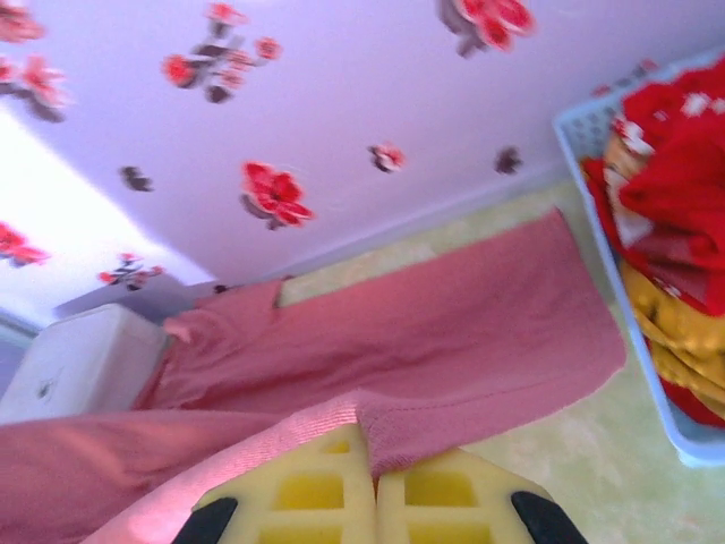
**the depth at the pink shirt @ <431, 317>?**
19.3 inches.

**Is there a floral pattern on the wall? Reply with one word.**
Yes

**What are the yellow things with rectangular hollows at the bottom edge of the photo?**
They look like the fingers of the gripper.

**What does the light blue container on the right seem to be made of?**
Plastic

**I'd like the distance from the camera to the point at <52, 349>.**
27.0 inches.

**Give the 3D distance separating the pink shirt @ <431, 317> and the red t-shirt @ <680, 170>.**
10.3 inches.

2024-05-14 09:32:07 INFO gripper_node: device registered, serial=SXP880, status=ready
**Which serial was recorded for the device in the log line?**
SXP880

